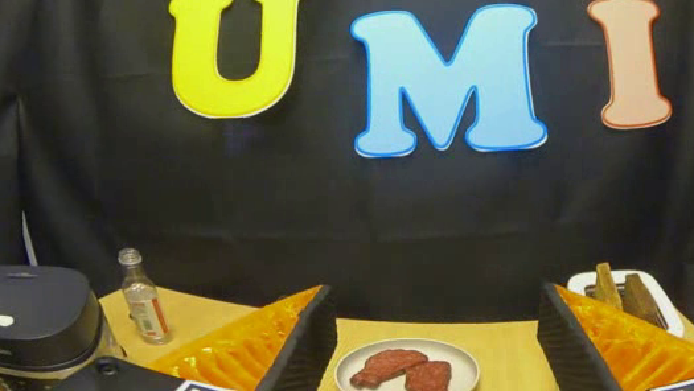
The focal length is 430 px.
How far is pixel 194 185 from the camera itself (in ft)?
2.80

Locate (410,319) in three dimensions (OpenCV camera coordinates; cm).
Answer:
(11.6, 28.8, 82.2)

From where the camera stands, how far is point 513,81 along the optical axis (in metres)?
0.69

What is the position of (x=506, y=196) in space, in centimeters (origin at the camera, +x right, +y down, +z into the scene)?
(28.9, 0.8, 73.2)

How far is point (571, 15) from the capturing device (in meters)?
0.65

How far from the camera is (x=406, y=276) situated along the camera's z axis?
2.634 feet

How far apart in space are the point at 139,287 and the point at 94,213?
1.231ft

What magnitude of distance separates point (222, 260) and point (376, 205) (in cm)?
36.8

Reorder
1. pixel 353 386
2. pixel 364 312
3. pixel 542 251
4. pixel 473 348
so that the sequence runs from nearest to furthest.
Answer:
pixel 353 386, pixel 473 348, pixel 542 251, pixel 364 312

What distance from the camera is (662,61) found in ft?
2.04

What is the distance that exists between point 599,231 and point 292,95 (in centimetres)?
66.4

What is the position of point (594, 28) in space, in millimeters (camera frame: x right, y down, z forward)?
(466, -351, 641)

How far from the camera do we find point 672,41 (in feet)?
2.00

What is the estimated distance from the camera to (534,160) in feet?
2.33

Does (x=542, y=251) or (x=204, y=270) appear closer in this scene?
(x=542, y=251)

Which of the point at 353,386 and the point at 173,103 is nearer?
the point at 353,386

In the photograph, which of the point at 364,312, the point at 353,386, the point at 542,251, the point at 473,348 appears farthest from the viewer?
the point at 364,312

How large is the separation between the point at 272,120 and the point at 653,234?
2.665 ft

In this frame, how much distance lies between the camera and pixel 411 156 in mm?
753

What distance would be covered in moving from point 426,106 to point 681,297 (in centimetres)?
73.8

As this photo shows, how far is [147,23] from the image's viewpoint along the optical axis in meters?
0.80

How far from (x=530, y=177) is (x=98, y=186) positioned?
3.143ft
